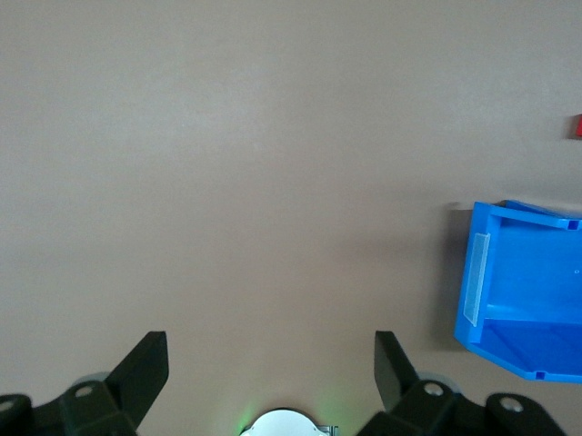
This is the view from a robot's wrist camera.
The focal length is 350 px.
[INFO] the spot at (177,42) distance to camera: 58 cm
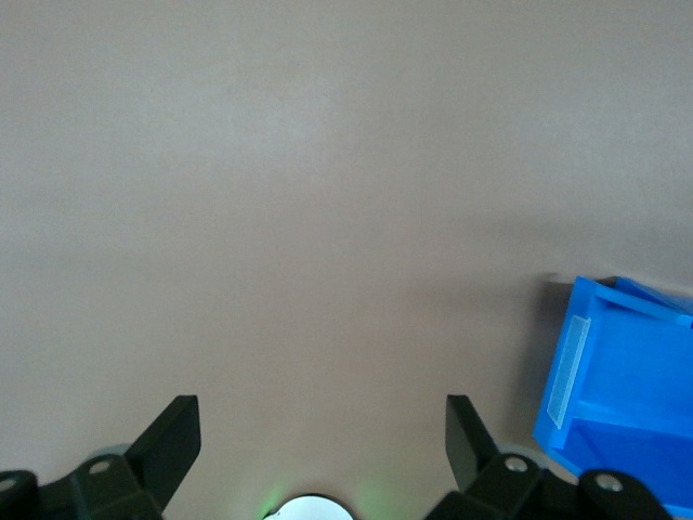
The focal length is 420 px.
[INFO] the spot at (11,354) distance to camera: 70 cm
